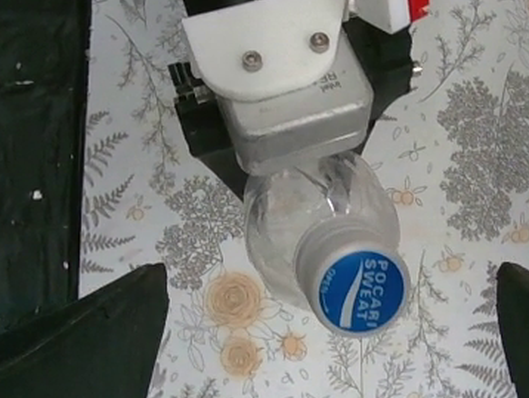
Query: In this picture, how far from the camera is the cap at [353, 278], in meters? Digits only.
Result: 0.16
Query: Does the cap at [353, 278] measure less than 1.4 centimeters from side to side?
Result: No.
